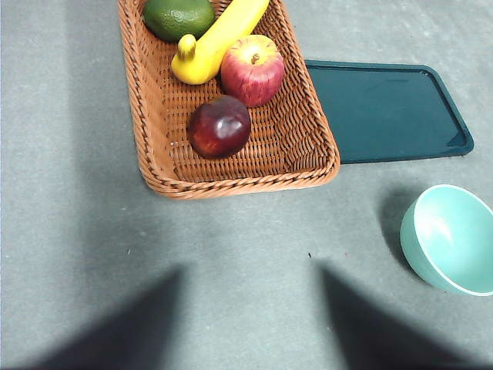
Query: For the fingers to point straight at the banana at (217, 38), how much horizontal and vertical travel is needed?
Result: left: 3.9 cm / up: 8.7 cm
Query: For the fingers to point straight at the plum at (219, 126), how much horizontal and vertical travel is needed?
Result: left: 3.2 cm / up: 0.8 cm
Query: For the fingers to point straight at the apple at (253, 69), how much horizontal and vertical travel is needed?
Result: left: 0.0 cm / up: 5.6 cm
Query: Would lining up on the basket at (153, 147) mean heading right?
Result: no
Query: How deep is the banana at (217, 38) relative to the fingertips, in the gripper's pointing direction?
Result: 31.5 cm
